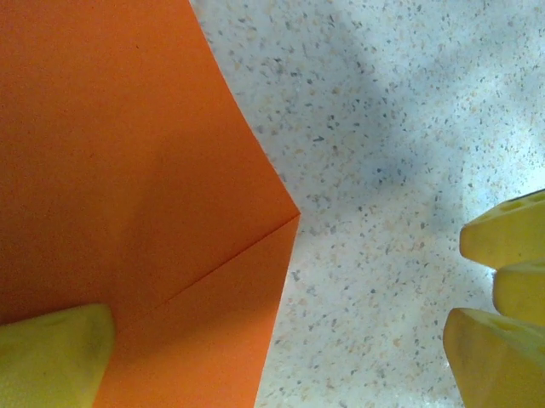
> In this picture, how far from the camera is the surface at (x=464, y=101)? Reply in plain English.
Estimated at 18.9cm.
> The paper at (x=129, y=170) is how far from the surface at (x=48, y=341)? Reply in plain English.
Looks like 4.8cm.
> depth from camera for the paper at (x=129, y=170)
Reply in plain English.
Approximately 9.7cm.
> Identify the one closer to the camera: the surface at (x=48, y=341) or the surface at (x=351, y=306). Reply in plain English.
Should be the surface at (x=48, y=341).
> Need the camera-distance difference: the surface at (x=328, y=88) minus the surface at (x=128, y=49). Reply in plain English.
Just about 4.0cm.
